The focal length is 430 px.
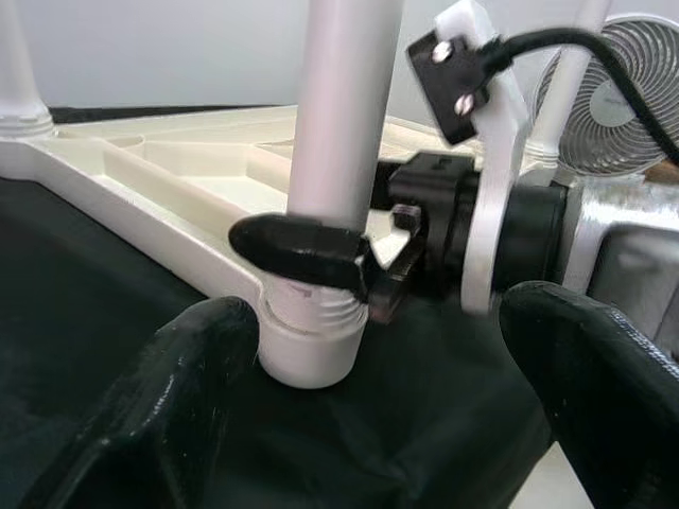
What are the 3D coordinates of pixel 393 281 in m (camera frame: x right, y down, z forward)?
(0.019, 0.010, 0.166)

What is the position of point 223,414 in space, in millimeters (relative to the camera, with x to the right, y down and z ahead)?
(-23, 30, 81)

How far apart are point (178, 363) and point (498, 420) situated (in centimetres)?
19.1

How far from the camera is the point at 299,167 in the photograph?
0.18 meters

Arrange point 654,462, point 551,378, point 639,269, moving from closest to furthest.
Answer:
point 654,462 < point 551,378 < point 639,269

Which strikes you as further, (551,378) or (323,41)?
(323,41)

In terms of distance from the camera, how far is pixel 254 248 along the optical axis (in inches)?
7.14

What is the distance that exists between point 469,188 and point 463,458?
0.12 meters

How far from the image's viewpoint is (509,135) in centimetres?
15.1

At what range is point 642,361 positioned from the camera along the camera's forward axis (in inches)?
2.47

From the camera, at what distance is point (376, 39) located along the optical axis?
0.16 metres

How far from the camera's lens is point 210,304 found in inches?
3.48

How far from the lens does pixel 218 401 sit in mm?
78

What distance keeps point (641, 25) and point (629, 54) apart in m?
0.04

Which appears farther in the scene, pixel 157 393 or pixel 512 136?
pixel 512 136

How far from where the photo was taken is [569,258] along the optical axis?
0.507 ft

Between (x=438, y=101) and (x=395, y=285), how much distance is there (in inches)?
2.76

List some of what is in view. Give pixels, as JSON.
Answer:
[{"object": "white fan", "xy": [625, 107]}]
